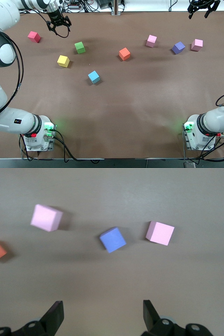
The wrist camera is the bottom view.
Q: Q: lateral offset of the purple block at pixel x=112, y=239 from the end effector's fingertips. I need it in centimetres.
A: right by 1.4 centimetres
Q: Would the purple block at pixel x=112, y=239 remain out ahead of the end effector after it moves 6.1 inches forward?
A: yep
